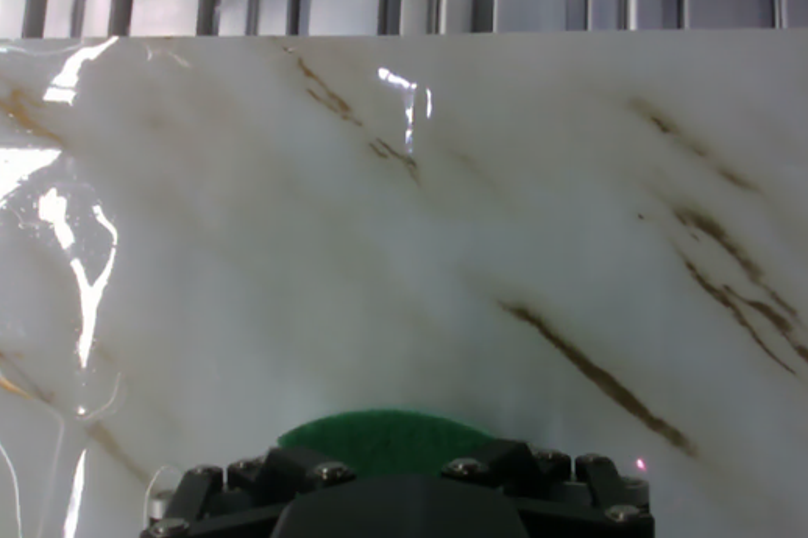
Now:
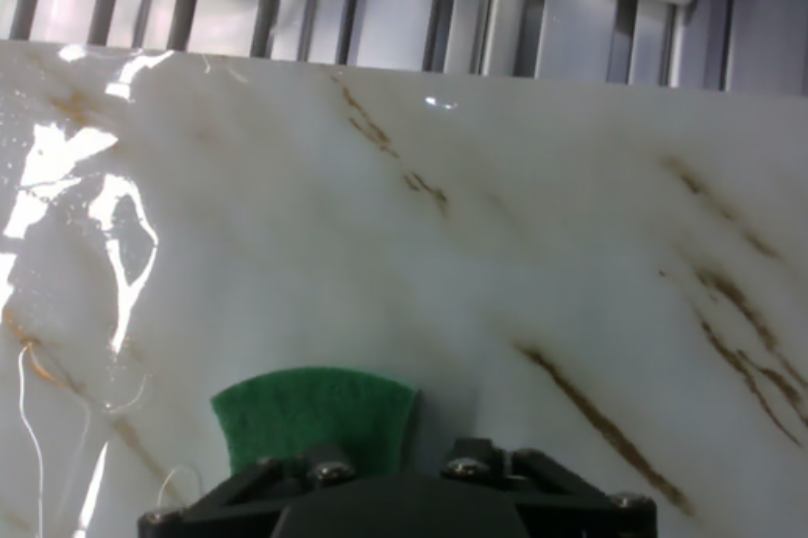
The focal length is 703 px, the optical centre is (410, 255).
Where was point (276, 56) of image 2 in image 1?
[224, 32]
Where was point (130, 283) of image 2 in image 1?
[91, 282]
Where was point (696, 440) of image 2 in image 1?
[691, 380]
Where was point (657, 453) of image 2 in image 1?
[654, 397]
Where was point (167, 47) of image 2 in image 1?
[109, 33]
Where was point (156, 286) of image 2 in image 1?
[120, 283]
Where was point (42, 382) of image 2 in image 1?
[9, 396]
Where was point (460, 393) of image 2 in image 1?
[450, 360]
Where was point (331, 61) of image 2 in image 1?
[282, 30]
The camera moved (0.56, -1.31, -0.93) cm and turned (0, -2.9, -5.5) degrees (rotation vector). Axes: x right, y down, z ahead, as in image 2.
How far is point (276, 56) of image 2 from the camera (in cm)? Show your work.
Same point in image 1: (224, 32)
Lens distortion: small
Without the rotation = (224, 32) rotated by (0, 2.9, 5.5) degrees = (283, 20)
Shift in y = 20 - 56 = -36 px
Pixels from centre = 20 - 255 = -235 px
Depth = (focal length · move down - pixels from centre · move ahead) / shift = (703 · (-1.31) - (-235) · (-0.93)) / (-36) = (-920.93 - 218.55) / (-36) = -1139.48 / (-36) = 31.7 cm
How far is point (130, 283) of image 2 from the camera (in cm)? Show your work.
Same point in image 1: (91, 282)
Lens distortion: small
Without the rotation = (91, 282) rotated by (0, 2.9, 5.5) degrees = (132, 253)
Shift in y = 253 - 283 = -30 px
Pixels from centre = 253 - 255 = -2 px
Depth = (focal length · move down - pixels from centre · move ahead) / shift = (703 · (-1.31) - (-2) · (-0.93)) / (-30) = (-920.93 - 1.86) / (-30) = -922.79 / (-30) = 30.8 cm
